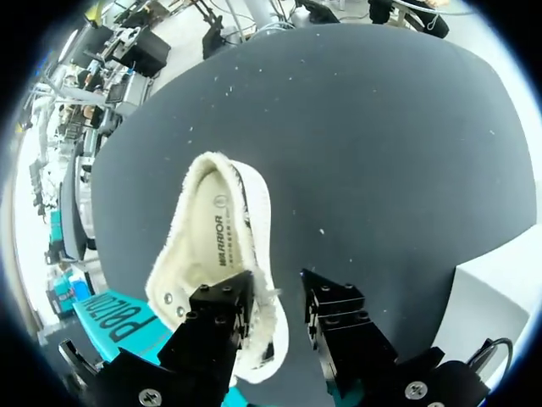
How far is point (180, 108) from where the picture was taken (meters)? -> 0.207 m
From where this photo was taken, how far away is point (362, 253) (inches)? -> 6.2 in
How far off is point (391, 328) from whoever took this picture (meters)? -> 0.147 m
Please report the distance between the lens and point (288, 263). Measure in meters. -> 0.176 m
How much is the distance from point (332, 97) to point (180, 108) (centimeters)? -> 20.9 cm
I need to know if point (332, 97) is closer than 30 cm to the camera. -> yes
